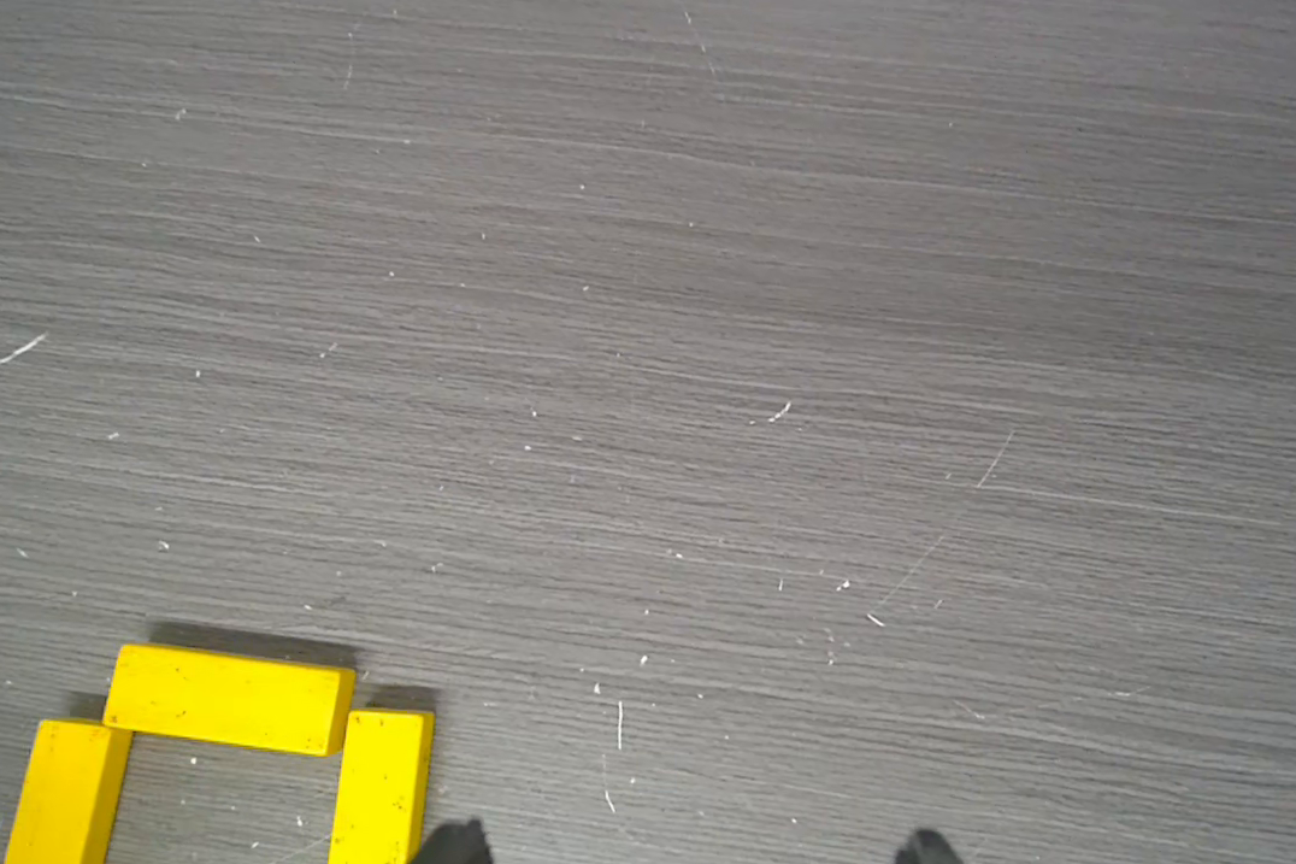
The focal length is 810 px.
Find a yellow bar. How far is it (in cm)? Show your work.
Position in the image: (180, 691)
Edge pixels: (112, 684), (343, 714)
Span in the image = sqrt((343 - 112)^2 + (714 - 684)^2) = 233 px
True span ≈ 9.5 cm
Distance from the camera = focal length * true span / span in the image = 810 * 9.5 / 233 = 33.0 cm
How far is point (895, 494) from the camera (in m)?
0.339
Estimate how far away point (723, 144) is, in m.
0.382
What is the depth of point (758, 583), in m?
0.333
